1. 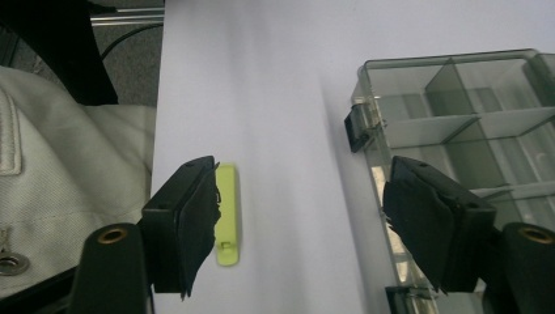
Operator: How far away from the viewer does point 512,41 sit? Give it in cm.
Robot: 26.1 cm
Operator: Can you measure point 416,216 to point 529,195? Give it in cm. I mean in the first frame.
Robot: 17.5 cm
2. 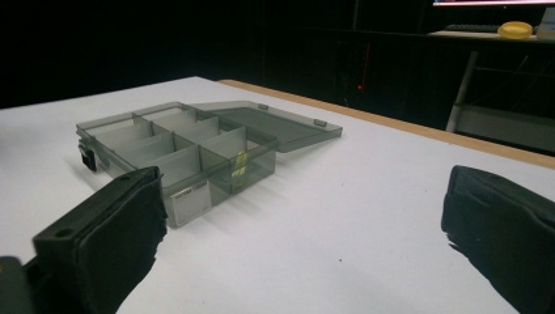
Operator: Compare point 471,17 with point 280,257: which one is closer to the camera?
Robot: Point 280,257
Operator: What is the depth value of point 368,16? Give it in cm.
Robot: 165.8 cm
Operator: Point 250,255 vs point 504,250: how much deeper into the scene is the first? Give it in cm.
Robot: 14.1 cm
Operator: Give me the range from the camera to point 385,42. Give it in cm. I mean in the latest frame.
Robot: 112.2 cm
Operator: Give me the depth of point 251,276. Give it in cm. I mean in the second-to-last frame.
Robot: 17.9 cm
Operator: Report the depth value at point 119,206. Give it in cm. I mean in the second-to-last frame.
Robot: 21.8 cm
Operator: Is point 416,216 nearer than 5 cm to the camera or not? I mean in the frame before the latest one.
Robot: No
